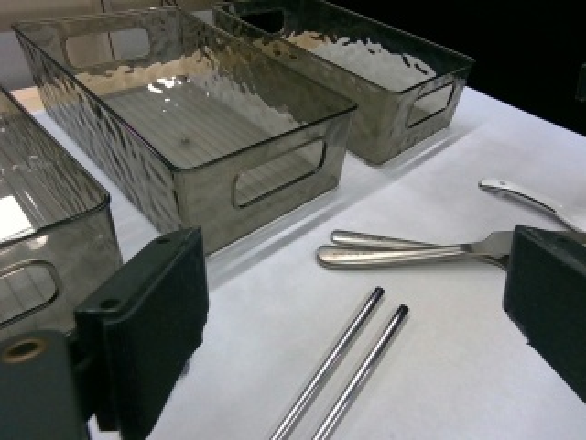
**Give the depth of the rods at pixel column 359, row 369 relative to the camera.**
The distance between the lens and the rods at pixel column 359, row 369 is 223 mm.

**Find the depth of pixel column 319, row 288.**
Looking through the camera, pixel column 319, row 288 is about 264 mm away.

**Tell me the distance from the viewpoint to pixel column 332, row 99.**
The camera sees pixel column 332, row 99 at a depth of 315 mm.

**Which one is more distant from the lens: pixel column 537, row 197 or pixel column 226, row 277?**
Comparing how far pixel column 537, row 197 and pixel column 226, row 277 are from the camera, the farther is pixel column 537, row 197.

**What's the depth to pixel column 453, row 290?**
The camera depth at pixel column 453, row 290 is 271 mm.

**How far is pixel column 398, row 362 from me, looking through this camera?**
The distance from the camera to pixel column 398, row 362 is 228 mm.

